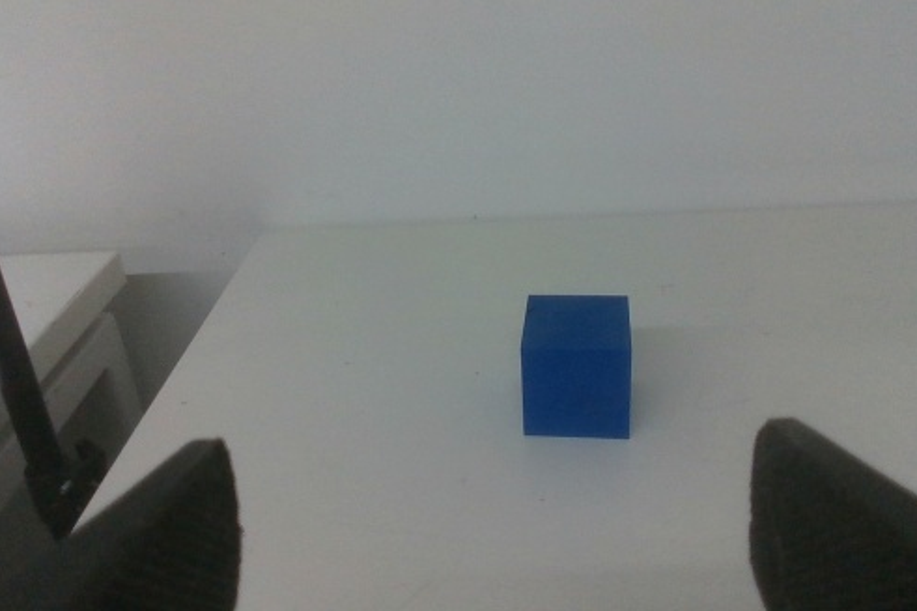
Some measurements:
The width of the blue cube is 5.0 cm.
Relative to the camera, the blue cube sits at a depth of 38.9 cm.
